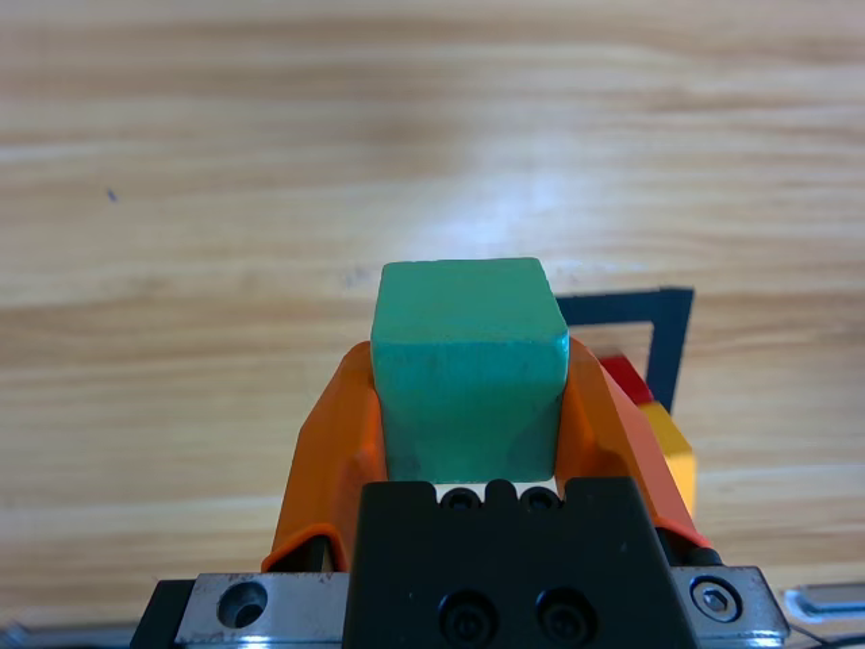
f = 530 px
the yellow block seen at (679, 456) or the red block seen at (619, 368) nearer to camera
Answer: The yellow block.
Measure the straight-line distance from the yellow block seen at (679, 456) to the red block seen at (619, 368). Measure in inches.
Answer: 2.7 inches.
